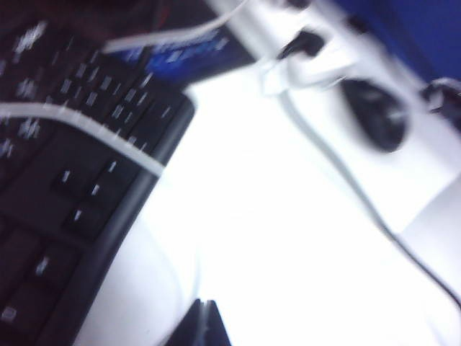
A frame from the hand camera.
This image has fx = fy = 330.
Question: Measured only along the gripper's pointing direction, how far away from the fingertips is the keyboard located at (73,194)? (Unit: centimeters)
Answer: Roughly 10.2 centimeters.

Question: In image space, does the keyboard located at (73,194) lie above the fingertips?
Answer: Yes.

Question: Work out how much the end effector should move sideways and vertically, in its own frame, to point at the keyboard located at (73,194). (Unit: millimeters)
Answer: 91 millimeters left and 28 millimeters down.

